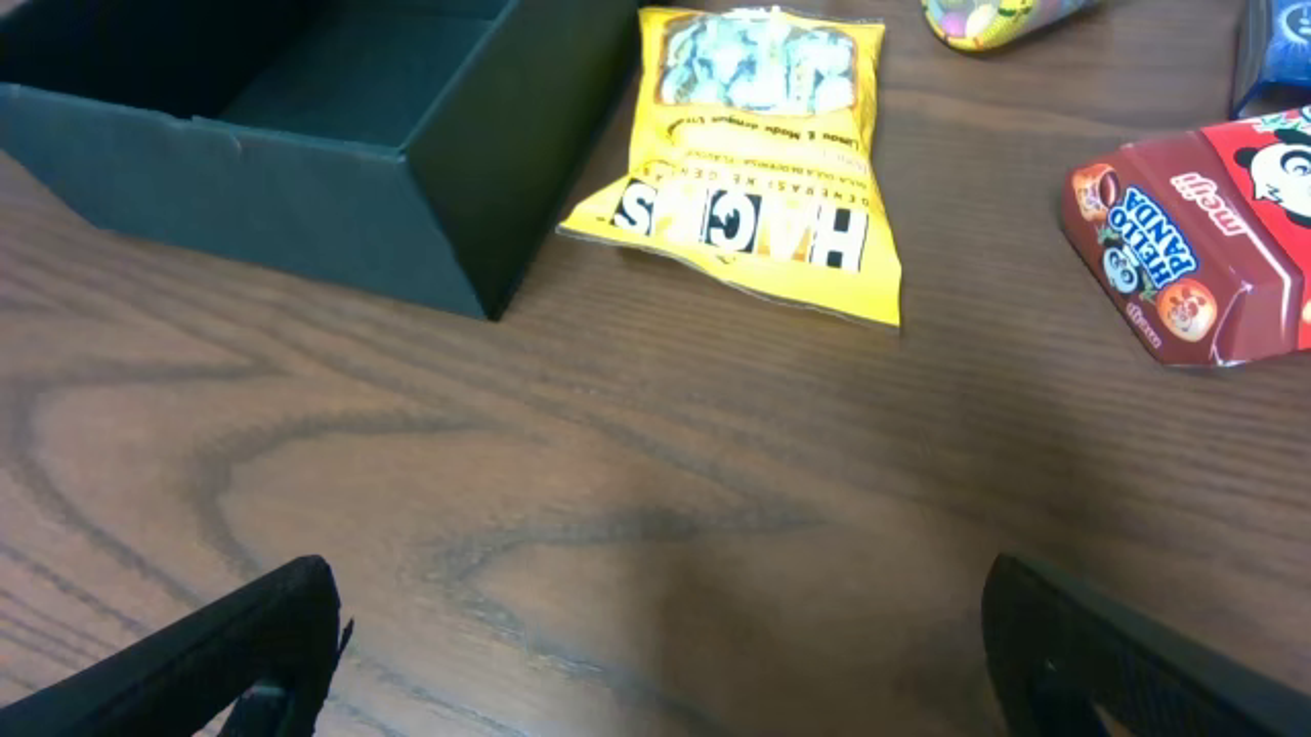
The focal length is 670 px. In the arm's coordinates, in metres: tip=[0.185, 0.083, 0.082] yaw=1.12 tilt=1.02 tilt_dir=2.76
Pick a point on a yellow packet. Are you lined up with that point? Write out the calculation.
Yellow packet: pixel (744, 197)
Spot straight below the gripper: (690, 695)
Offset right in the image: about 0.024 m
Offset up in the image: about 0.150 m
Image right, in the arm's axes = (cos(yaw), sin(yaw)) = (cos(1.12), sin(1.12)) = (0.436, 0.900)
Image up, in the arm's axes = (-sin(yaw), cos(yaw)) = (-0.900, 0.436)
Move = offset right * image right + offset up * image up = 0.024 * (0.436, 0.900) + 0.150 * (-0.900, 0.436) = (-0.125, 0.087) m
Goal = tip + move = (0.185, 0.083) + (-0.125, 0.087) = (0.060, 0.170) m
Length of the move = sqrt((-0.125)^2 + 0.087^2) = 0.152 m
Lined up (within 0.02 m)? 0.152 >= 0.02, so no
